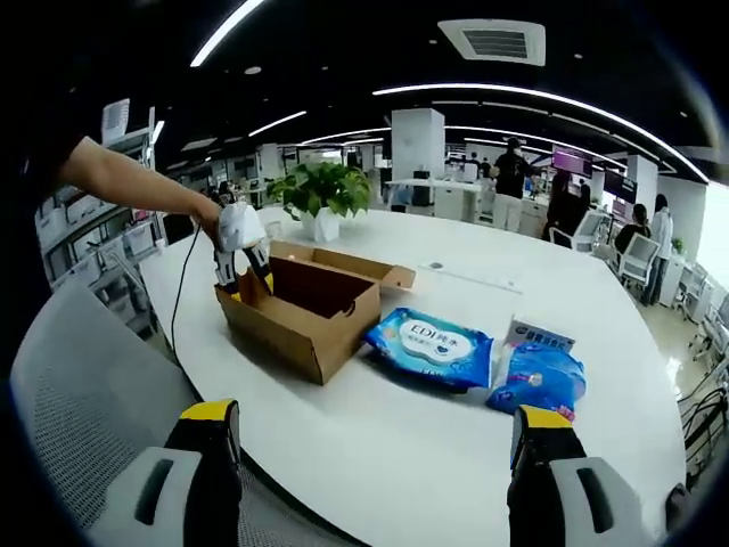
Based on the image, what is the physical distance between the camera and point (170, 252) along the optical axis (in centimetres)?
101.3

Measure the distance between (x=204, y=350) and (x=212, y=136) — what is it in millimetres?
6212

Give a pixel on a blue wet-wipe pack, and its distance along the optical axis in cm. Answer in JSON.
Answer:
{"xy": [433, 345], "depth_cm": 32.5}

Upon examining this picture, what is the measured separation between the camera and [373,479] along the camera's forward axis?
199 millimetres

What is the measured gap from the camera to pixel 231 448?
0.213ft

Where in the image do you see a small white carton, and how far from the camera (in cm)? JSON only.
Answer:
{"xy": [538, 334], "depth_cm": 30.7}

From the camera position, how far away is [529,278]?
1.884 ft

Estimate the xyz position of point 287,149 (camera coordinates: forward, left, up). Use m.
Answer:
(4.945, 2.170, 3.603)

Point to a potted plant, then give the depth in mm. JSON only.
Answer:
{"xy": [322, 194], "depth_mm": 747}

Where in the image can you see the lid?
[342, 263]

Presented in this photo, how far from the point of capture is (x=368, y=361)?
0.355 m

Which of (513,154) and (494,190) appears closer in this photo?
(513,154)

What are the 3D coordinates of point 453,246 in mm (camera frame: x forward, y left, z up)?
(786, -273, 163)

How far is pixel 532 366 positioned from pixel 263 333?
0.381m

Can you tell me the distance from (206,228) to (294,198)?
0.465 metres

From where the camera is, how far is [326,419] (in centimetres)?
26.6

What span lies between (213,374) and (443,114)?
6637mm

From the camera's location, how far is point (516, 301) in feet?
1.573

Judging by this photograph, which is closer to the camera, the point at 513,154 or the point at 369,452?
the point at 369,452

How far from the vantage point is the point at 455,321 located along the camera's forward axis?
43.0 centimetres

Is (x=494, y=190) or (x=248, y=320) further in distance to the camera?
(x=494, y=190)
